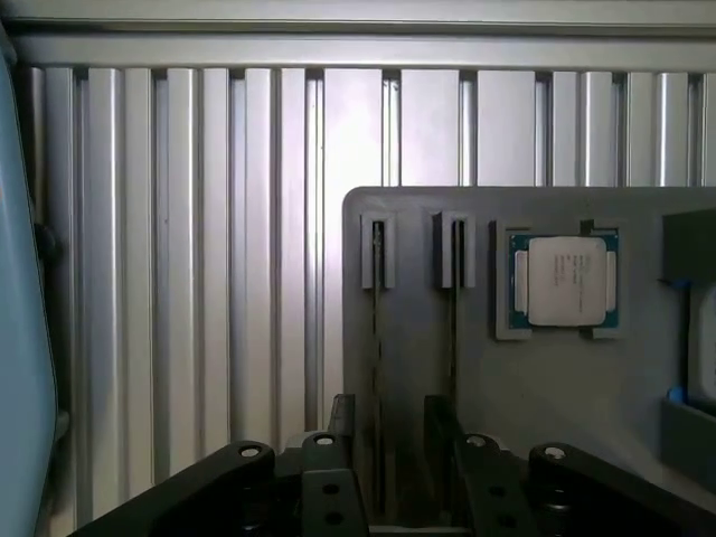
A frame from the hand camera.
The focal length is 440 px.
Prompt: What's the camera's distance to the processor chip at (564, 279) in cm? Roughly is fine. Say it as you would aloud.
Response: Twenty-one centimetres

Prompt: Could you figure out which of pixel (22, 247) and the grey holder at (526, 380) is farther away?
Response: The grey holder at (526, 380)

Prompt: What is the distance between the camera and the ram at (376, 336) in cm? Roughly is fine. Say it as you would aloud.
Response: Twenty-two centimetres

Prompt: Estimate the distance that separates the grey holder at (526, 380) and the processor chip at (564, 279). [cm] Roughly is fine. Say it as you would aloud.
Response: Five centimetres

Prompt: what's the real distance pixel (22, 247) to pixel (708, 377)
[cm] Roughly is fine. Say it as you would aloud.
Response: Thirty-two centimetres

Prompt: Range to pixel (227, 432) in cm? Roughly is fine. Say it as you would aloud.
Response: Twenty-three centimetres

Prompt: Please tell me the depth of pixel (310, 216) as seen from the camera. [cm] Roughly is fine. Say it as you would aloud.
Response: Twenty-three centimetres

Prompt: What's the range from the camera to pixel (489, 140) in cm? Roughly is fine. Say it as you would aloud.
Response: Twenty-three centimetres

